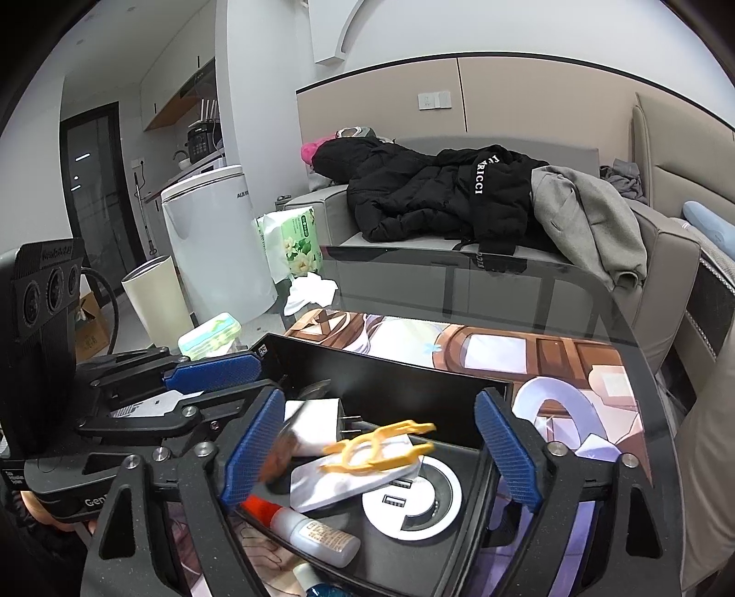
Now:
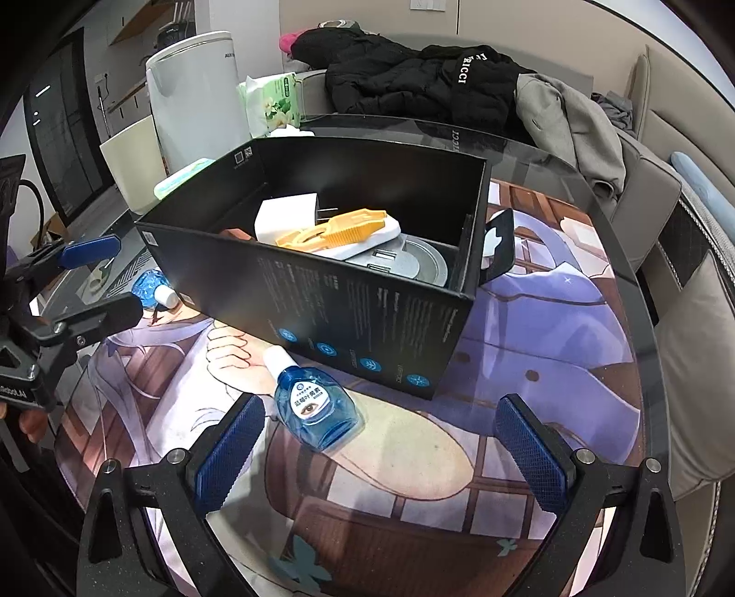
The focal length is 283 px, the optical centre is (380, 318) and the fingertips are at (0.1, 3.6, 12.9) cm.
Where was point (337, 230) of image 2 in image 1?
[360, 466]
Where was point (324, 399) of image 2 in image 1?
out of view
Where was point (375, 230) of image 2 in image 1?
[394, 467]
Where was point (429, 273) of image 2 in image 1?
[444, 495]
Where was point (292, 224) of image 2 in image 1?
[316, 439]
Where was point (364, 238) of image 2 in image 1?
[382, 474]
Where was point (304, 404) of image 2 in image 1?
out of view
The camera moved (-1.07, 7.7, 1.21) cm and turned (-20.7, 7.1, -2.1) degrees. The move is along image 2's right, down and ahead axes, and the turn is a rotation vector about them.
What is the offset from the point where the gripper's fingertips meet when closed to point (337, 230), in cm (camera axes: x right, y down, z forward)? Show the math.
Match in image 1: (360, 466)
Lens distortion: too large to triangulate
Depth by eye ≈ 15.5 cm
Right of the camera ≈ -2.5 cm
Down from the camera ≈ -5.0 cm
Offset = (right, down, depth) - fingertips = (-2.5, -5.0, 15.5) - (0.1, 3.6, 12.9) = (-2.6, -8.6, 2.6) cm
Is that point where the fingertips would close? no
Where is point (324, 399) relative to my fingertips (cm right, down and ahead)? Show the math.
Match in image 1: out of view, so can't triangulate
Depth by eye ≈ 11.1 cm
Right of the camera ≈ -2.3 cm
Down from the camera ≈ 3.3 cm
Offset = (right, down, depth) - fingertips = (-2.3, 3.3, 11.1) - (0.1, 3.6, 12.9) = (-2.4, -0.3, -1.8) cm
Is that point where the fingertips would close? maybe
